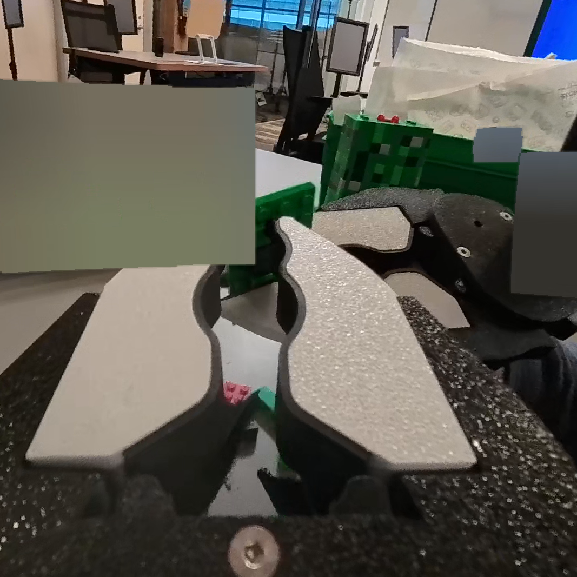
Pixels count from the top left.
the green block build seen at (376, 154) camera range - 351 millimeters
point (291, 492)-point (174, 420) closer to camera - Point (174, 420)
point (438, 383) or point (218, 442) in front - Point (438, 383)
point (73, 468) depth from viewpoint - 62 millimeters
